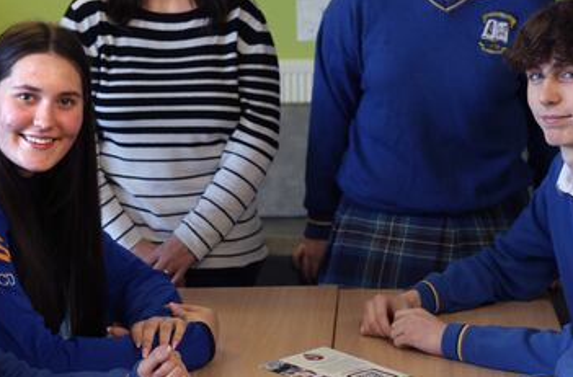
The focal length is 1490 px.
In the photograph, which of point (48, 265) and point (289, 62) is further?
point (289, 62)

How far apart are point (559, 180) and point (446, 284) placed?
0.32m

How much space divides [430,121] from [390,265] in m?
0.31

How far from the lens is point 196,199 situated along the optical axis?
123 inches

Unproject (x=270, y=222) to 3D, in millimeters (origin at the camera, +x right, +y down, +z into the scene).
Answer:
(-59, 125, 5462)

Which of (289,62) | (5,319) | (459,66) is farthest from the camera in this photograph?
(289,62)

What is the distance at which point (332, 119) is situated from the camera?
3191 mm

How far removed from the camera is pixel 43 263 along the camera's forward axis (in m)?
2.59

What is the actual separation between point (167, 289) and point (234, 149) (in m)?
0.45

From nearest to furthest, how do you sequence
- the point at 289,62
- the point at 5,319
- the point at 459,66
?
the point at 5,319
the point at 459,66
the point at 289,62

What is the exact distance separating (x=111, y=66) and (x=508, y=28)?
817 millimetres

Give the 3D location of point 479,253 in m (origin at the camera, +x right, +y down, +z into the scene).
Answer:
(0.38, 0.13, 2.93)

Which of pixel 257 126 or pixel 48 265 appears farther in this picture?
pixel 257 126

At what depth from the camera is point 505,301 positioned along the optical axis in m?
2.89

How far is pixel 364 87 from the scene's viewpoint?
313cm

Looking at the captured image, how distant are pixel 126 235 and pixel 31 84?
26.5 inches

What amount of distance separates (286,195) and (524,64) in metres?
2.92

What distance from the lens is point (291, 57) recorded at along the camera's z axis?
18.1 feet

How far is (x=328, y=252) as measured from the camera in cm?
321

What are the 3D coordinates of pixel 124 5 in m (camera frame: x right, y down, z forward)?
(-0.34, -0.38, 3.08)

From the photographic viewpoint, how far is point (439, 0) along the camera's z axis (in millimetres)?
3023

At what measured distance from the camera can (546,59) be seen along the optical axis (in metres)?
2.55

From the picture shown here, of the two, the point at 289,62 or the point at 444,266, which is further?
the point at 289,62
